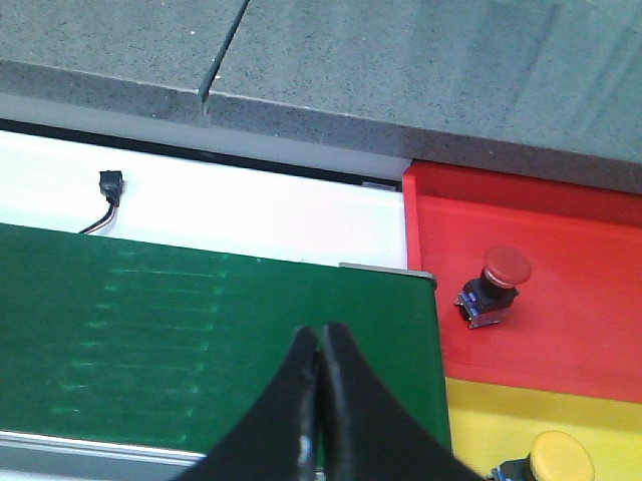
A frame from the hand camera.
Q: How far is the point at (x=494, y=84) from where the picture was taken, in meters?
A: 0.556 meters, roughly.
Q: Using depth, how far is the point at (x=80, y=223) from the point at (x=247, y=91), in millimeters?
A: My estimate is 204 millimeters.
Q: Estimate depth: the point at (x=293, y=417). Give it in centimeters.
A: 7.6 centimeters.
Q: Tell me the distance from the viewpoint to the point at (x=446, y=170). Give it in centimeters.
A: Maybe 52.6 centimeters.
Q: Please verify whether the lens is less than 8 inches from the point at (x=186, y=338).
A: no
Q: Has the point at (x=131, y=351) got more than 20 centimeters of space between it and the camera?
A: yes
